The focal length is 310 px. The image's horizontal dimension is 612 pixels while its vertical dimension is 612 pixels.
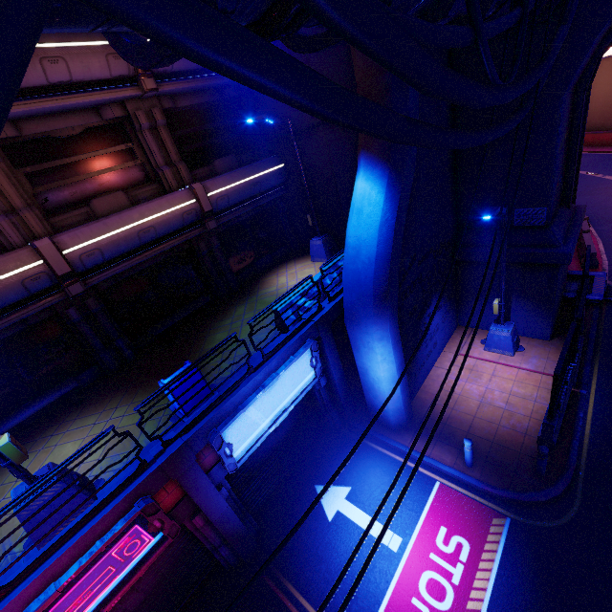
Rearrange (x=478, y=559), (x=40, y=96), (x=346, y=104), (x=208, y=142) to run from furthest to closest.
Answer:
1. (x=208, y=142)
2. (x=40, y=96)
3. (x=478, y=559)
4. (x=346, y=104)

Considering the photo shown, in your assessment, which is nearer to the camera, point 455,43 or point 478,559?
point 455,43

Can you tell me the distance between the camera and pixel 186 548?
317 inches

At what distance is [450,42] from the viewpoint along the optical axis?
10.00 ft

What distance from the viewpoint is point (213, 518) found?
24.4 feet

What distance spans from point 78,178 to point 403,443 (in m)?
13.5

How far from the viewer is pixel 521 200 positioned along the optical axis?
10.5 metres

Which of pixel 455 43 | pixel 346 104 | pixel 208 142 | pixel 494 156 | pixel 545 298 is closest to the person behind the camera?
pixel 346 104

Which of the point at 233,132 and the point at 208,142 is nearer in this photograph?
the point at 208,142

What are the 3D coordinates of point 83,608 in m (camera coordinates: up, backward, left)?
(-5.38, -5.44, 3.95)

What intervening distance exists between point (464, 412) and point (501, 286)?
4.77 meters

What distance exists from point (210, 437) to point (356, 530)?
5.18 metres

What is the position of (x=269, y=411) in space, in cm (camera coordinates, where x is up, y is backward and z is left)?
(-280, -811, 98)

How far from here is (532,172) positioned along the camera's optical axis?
9930 millimetres

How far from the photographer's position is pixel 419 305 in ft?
35.1

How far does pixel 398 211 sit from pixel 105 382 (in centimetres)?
1074

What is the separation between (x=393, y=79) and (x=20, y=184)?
1058 centimetres

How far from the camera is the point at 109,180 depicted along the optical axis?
34.0 feet

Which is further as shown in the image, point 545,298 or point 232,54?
point 545,298

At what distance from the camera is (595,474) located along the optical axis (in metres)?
8.09

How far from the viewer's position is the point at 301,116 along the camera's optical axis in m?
12.2

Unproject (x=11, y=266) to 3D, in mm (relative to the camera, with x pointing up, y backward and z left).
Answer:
(1041, -8023, 7710)

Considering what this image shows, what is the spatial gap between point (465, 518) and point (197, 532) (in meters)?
6.98
